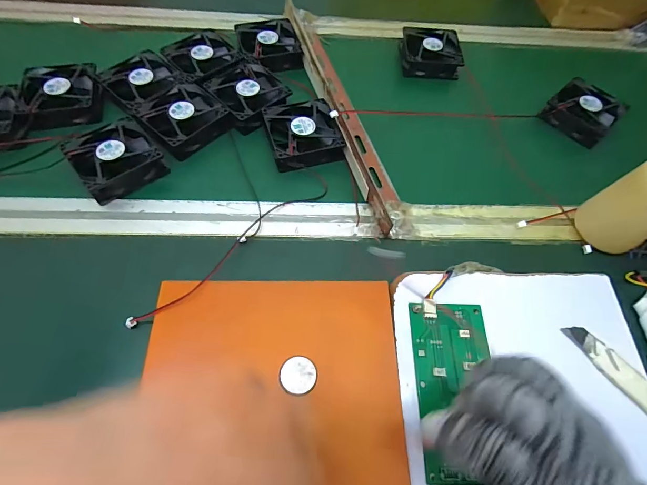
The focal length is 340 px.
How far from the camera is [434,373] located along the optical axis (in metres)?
0.28

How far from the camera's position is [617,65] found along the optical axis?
0.55 m

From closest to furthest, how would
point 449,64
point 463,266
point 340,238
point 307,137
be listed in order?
point 463,266 → point 340,238 → point 307,137 → point 449,64

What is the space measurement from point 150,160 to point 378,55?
37.7cm

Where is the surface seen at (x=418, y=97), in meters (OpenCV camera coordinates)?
(0.152, -0.233, 0.550)

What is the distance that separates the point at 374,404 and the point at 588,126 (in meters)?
0.43

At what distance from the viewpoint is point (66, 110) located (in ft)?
1.30

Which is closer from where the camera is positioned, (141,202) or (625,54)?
(141,202)

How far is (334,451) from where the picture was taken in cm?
24.3

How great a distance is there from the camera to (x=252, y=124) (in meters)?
0.42

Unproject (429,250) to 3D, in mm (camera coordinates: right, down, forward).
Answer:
(112, 8, 360)

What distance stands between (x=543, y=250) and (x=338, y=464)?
29.8cm

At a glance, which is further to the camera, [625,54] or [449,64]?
[625,54]

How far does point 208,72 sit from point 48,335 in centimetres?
36.2

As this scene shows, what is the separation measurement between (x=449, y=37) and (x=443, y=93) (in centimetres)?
7.5

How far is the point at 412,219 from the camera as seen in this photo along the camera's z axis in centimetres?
36.9

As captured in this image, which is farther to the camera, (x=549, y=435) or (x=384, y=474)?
(x=384, y=474)

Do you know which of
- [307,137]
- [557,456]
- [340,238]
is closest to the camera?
[557,456]

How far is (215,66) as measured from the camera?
1.451 feet

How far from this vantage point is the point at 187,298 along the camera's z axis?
0.29 metres

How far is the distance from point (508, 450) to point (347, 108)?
393mm

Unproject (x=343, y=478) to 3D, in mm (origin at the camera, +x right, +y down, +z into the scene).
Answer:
(14, 162, 235)

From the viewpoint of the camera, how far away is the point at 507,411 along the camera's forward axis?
0.565 ft
